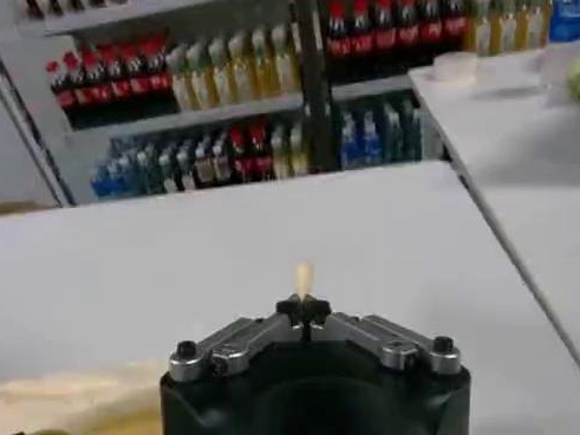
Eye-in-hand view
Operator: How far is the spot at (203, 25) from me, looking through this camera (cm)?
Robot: Around 151.9 centimetres
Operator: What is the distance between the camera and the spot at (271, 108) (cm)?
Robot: Around 133.8 centimetres
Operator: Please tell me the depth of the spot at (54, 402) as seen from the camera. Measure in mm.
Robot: Around 341 millimetres
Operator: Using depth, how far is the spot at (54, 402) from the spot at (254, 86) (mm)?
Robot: Around 1165 millimetres
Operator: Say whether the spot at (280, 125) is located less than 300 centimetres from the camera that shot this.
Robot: Yes
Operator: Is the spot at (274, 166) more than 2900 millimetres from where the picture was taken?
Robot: No
